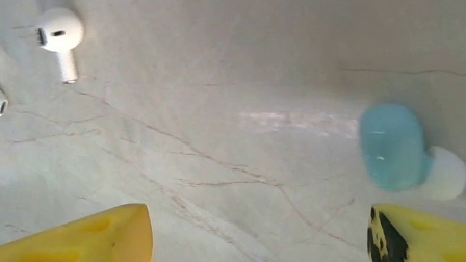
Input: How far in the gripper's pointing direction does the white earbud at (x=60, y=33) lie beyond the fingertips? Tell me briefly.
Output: 2.6 in in the pointing direction.
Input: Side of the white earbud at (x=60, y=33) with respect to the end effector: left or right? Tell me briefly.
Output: Left, judging by the image.
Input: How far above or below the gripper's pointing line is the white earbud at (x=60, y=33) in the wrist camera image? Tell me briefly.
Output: Around 0.8 in up, I think.
